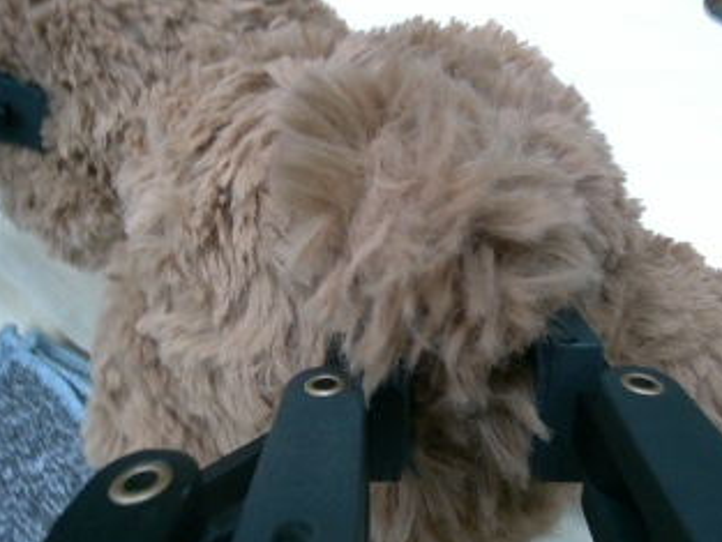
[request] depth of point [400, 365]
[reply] about 3.0 inches
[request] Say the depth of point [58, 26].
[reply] about 6.0 inches
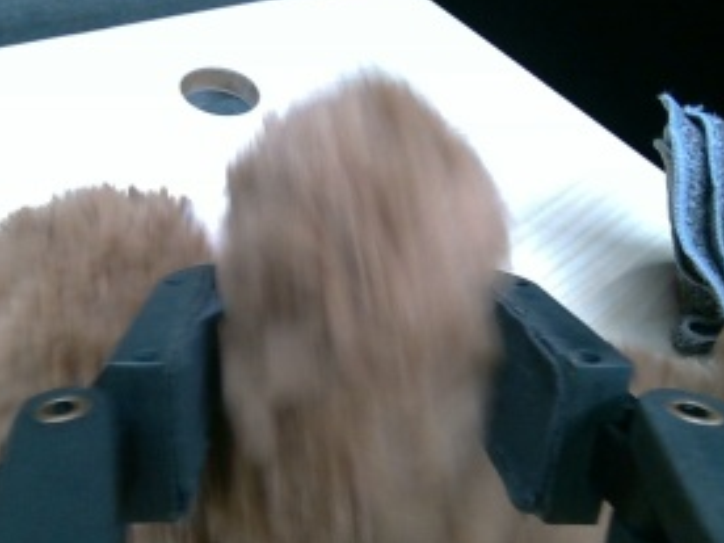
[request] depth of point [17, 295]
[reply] about 3.8 inches
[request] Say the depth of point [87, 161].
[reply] about 10.9 inches
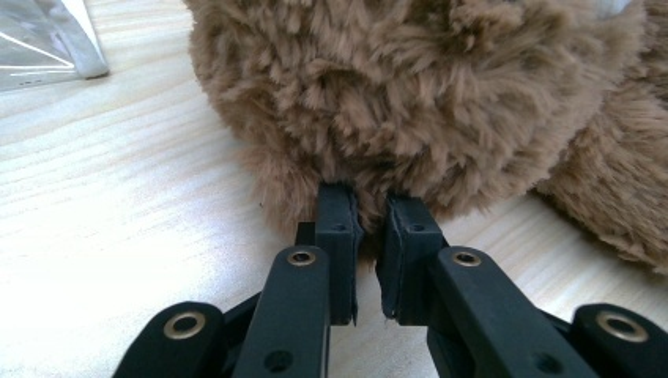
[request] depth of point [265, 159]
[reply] about 3.6 inches
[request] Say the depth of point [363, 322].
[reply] about 4.2 inches
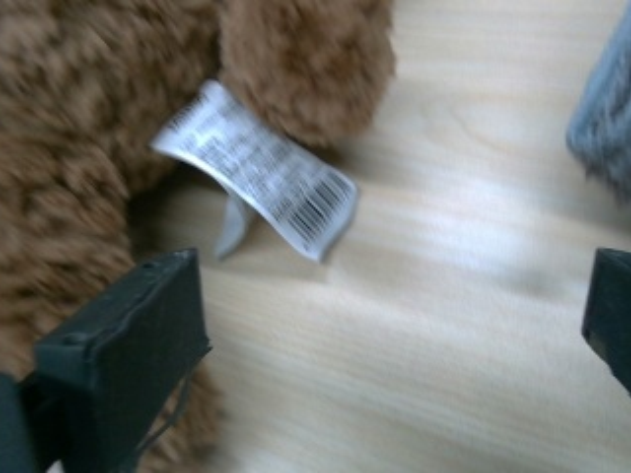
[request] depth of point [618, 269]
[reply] about 3.0 inches
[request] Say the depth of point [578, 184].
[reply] about 5.7 inches
